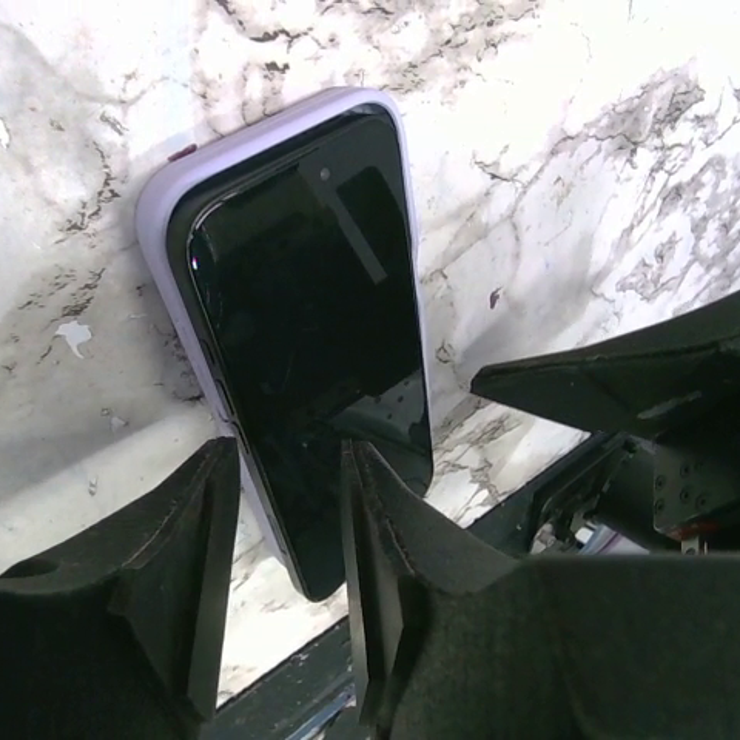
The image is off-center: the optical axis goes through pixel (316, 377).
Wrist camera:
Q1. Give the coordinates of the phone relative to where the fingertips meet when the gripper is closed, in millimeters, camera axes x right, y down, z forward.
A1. [-2, -51, -11]

